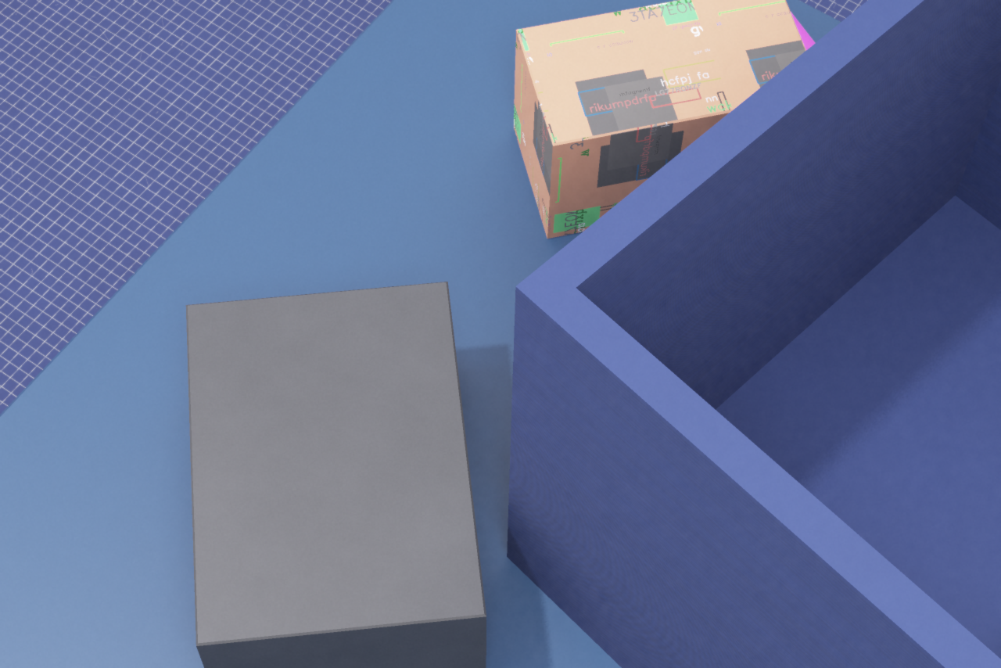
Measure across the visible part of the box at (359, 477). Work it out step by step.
Real size ≈ 11.0 cm
Edge pixels: (192, 483), (469, 474)
Size in the image = sqrt((469 - 192)^2 + (483 - 474)^2) = 277 px
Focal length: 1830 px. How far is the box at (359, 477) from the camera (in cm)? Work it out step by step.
Distance = focal length * real size / size in the image = 1830 * 11.0 / 277 = 72.7 cm
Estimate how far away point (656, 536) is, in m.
0.640
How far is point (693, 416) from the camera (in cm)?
57.3
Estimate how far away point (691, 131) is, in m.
0.820
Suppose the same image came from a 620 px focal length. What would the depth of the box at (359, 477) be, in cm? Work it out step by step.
Distance = focal length * real size / size in the image = 620 * 11.0 / 277 = 24.6 cm
